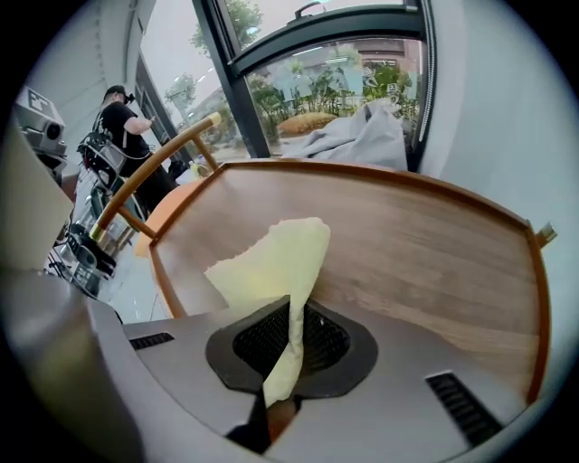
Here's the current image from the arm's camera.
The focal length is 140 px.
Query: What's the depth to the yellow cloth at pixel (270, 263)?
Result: 124 millimetres, roughly.
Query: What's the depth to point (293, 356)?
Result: 88 millimetres, roughly.
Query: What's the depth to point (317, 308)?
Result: 84 millimetres, roughly.
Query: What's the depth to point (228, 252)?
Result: 161 millimetres, roughly.
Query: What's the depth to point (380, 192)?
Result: 152 millimetres, roughly.
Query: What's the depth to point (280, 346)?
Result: 83 millimetres, roughly.
